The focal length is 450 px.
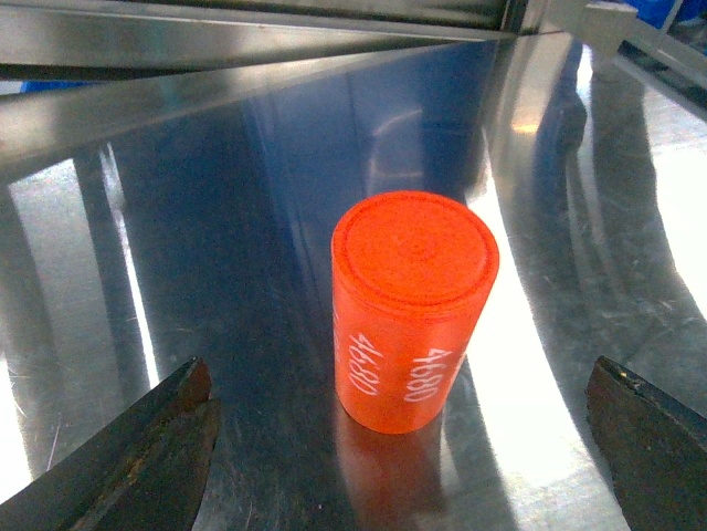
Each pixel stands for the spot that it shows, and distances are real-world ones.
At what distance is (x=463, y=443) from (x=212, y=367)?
111 mm

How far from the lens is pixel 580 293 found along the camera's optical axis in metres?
0.229

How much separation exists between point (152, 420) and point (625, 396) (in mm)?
88

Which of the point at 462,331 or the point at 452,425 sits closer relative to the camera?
the point at 462,331

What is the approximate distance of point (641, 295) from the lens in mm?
228

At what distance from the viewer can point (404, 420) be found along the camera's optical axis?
0.546 feet

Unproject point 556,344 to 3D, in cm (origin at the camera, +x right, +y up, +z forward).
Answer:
(9.1, -3.3, 20.8)

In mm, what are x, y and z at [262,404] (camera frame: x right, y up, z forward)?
(-42, -54, 187)

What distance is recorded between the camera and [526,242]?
0.256m

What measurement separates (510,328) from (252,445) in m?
0.128

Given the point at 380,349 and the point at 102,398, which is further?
the point at 102,398

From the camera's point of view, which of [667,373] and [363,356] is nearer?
[363,356]

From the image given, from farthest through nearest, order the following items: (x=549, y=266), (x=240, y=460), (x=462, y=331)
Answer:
(x=549, y=266) → (x=240, y=460) → (x=462, y=331)

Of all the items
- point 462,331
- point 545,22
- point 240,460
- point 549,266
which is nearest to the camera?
point 462,331

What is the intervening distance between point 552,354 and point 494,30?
38.4cm

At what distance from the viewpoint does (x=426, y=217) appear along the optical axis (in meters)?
0.136

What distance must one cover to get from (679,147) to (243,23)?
35.9cm

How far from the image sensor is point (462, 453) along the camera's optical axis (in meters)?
0.173

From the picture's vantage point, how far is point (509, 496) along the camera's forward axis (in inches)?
6.38

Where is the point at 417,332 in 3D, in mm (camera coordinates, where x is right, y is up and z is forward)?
(15, -15, 120)

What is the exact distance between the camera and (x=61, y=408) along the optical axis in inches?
7.34

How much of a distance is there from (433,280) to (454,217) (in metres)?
0.026

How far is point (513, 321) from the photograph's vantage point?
0.217 meters
